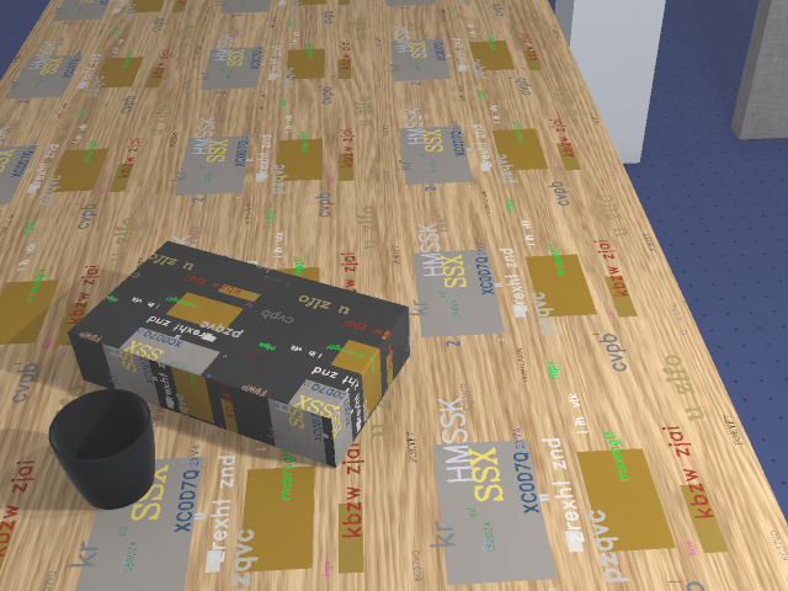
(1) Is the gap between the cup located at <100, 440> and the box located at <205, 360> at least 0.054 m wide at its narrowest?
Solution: no
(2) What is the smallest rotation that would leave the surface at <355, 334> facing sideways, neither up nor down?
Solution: 90°
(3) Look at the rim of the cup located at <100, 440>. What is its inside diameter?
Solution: 0.048 m
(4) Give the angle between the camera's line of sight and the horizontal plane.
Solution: 39°
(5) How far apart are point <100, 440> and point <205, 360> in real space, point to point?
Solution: 0.070 m
